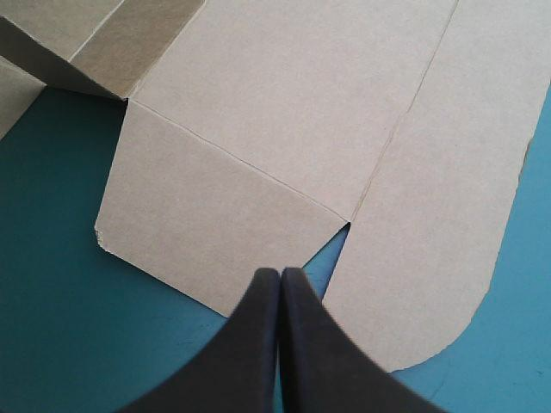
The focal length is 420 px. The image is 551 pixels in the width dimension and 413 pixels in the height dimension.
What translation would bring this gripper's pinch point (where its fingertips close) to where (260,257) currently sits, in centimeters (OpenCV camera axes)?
(-1.1, 1.7, 17.2)

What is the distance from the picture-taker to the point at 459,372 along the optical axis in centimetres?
27.3

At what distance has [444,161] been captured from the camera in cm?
33.2

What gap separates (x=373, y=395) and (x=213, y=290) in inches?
9.11

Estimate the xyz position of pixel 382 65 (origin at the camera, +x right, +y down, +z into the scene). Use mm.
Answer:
(92, -103, 364)

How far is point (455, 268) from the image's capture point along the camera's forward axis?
0.977ft

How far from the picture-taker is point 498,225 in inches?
12.26

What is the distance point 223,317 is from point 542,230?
23.8cm

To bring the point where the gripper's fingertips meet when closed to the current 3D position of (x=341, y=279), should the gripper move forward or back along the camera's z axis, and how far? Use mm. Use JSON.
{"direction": "forward", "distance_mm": 171}

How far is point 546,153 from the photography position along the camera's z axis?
0.339m

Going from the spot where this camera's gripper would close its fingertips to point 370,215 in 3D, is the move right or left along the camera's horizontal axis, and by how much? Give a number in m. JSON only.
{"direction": "right", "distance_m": 0.069}

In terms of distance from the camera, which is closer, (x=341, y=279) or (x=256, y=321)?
(x=256, y=321)

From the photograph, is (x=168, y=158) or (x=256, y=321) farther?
(x=168, y=158)

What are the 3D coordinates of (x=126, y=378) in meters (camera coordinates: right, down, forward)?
(-0.091, 0.119, 0.266)

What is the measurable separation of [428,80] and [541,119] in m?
0.095

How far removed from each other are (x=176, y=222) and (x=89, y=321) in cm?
8.4

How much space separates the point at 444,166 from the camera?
330mm

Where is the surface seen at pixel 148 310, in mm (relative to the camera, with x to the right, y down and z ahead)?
(-83, 81, 280)

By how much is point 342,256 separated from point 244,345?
0.227m

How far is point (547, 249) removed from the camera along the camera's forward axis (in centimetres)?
30.7

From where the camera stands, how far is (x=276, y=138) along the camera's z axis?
12.93 inches

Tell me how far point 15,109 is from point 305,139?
0.230 m

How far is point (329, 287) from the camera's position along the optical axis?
290mm

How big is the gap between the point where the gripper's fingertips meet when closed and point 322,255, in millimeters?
182
